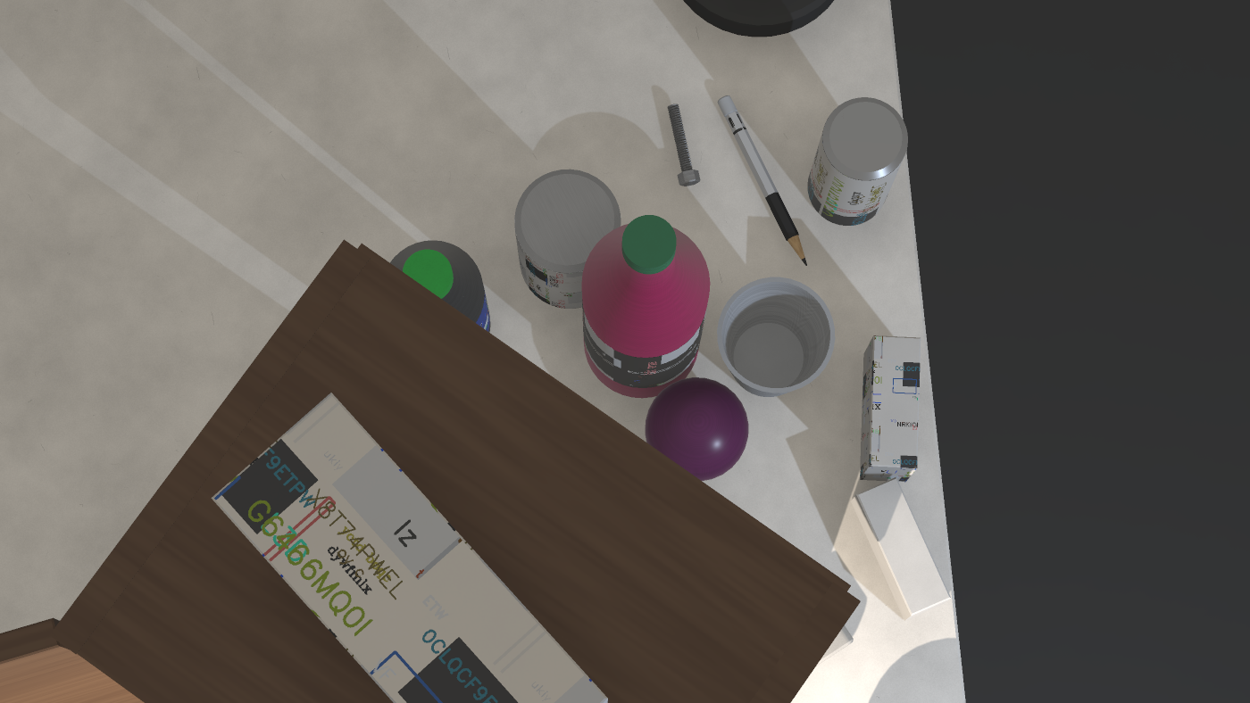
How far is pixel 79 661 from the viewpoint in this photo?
1.368 metres

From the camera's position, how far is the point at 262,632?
1.291 m

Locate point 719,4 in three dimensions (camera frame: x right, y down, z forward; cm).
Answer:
(6.2, -22.9, 181.7)

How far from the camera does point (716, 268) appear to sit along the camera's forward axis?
1.821 m

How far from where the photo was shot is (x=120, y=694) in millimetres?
1573

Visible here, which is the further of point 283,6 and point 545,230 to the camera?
point 283,6

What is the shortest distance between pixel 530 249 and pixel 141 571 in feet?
1.531

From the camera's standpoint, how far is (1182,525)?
2.588 metres

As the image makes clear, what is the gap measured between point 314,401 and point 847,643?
0.561 m

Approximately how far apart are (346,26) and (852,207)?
0.364 m

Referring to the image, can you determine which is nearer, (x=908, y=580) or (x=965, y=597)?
(x=908, y=580)

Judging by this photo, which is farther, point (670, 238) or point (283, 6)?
point (283, 6)

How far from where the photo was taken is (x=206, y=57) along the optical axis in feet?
6.049

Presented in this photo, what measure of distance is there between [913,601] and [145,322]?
0.533m

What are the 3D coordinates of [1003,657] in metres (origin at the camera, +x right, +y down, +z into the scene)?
(0.352, 0.286, 2.564)

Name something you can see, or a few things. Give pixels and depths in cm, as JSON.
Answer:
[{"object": "can", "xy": [562, 232], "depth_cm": 169.9}, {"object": "bolt", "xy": [682, 149], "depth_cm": 182.6}]

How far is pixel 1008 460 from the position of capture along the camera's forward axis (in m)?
2.598

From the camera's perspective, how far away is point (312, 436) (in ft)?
3.560
